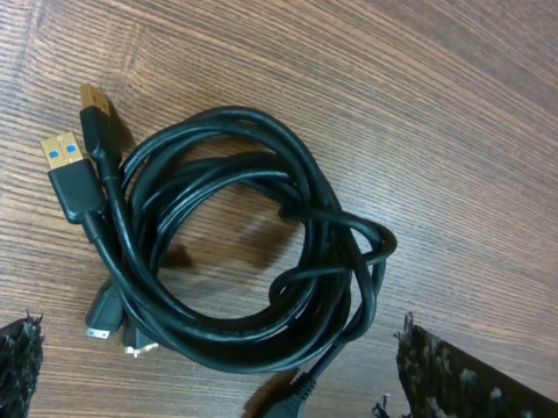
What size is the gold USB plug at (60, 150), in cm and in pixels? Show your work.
True span ≈ 1.2 cm
Opposite edges: (45, 156), (78, 144)
Span in pixels = √((78 - 45)² + (156 - 144)²) = 35 px
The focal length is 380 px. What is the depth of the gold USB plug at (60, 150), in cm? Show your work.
Distance = focal length · true span / span in pixels = 380 · 1.2 / 35 = 13.0 cm
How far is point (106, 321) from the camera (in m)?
0.167
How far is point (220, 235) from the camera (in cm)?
18.4
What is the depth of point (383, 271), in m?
0.178
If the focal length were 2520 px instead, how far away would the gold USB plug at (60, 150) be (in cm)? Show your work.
Distance = focal length · true span / span in pixels = 2520 · 1.2 / 35 = 86.4 cm
